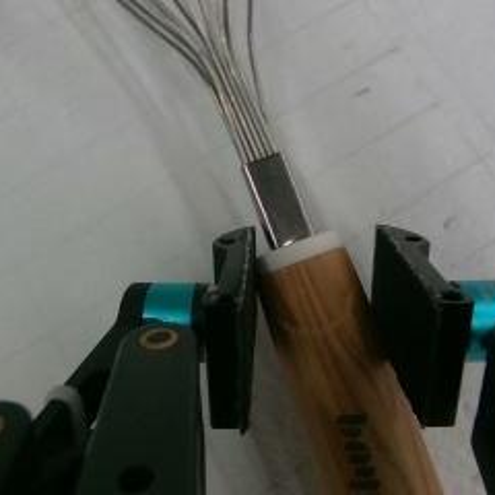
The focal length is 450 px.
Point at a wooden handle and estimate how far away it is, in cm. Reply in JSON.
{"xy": [359, 419], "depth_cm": 8.2}
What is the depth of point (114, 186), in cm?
11.9
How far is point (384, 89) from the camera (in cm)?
12.2
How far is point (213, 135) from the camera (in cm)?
12.1
